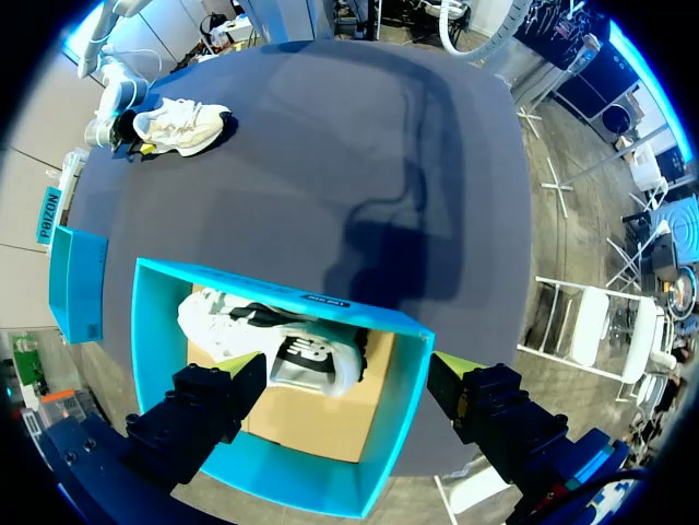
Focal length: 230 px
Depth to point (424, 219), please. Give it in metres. 0.344 metres
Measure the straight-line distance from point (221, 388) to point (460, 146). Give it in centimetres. 47.0 centimetres
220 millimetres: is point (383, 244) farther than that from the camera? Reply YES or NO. YES
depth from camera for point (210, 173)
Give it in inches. 14.5 inches
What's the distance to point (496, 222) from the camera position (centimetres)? 33.9 centimetres
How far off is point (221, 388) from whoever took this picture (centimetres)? 6.5 centimetres
